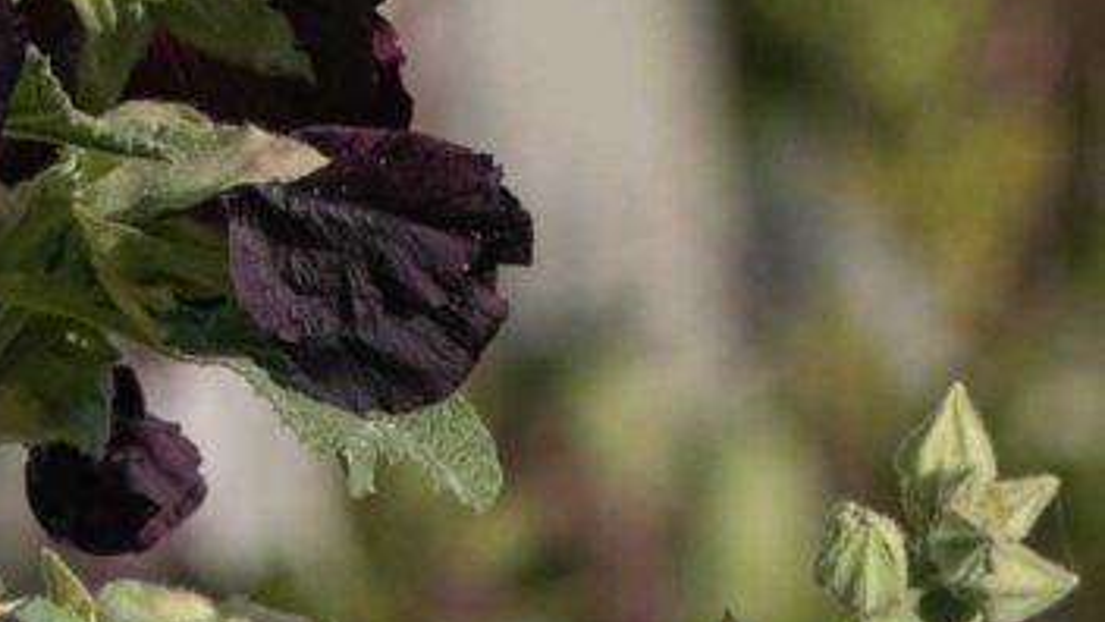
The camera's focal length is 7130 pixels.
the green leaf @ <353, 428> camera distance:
87 cm
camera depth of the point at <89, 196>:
87 cm
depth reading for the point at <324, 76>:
90 cm
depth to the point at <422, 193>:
87 cm
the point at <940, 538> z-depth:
85 cm
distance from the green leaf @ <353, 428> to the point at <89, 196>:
4 cm
